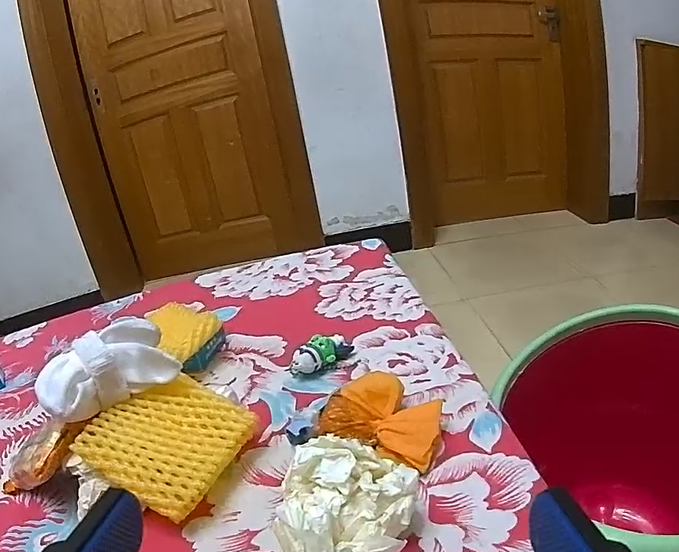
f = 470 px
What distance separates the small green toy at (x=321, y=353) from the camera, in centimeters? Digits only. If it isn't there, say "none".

32.8

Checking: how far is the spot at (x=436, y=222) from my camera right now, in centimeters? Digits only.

215.7

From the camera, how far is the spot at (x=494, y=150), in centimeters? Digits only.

204.8

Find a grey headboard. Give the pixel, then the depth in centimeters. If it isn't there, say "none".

none

